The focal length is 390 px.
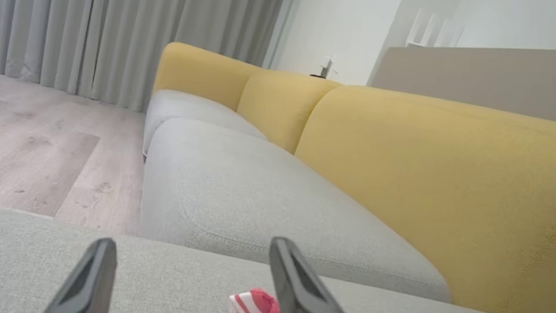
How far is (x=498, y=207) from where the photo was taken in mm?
818

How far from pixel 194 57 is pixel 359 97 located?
5.304 feet

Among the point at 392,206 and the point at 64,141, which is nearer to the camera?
the point at 392,206

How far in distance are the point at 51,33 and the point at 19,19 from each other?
10.91 inches

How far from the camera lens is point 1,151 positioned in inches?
56.78

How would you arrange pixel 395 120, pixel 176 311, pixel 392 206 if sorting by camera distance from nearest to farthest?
pixel 176 311
pixel 392 206
pixel 395 120

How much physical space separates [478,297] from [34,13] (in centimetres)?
362.2

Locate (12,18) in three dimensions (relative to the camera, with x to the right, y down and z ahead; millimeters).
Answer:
(-2194, -1186, 3014)

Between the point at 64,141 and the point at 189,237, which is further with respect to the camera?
the point at 64,141

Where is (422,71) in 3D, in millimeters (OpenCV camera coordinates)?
(538, -314, 1692)

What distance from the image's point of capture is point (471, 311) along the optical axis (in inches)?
22.23

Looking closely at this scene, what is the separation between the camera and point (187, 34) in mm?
3520

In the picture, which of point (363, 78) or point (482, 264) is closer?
point (482, 264)

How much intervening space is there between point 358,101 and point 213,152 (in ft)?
2.125

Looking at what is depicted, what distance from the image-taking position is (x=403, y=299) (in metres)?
0.506

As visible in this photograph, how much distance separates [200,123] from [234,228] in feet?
3.014

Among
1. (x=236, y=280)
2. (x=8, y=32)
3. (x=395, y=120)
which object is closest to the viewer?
(x=236, y=280)

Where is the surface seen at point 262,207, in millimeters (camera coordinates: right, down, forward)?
(-29, 93, 715)

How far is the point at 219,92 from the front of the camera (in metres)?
2.835

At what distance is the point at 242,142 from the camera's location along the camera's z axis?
135.2 cm

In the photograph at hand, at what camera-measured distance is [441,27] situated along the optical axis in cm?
198.4

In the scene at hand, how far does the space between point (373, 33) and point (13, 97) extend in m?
2.263

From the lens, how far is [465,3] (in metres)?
1.989
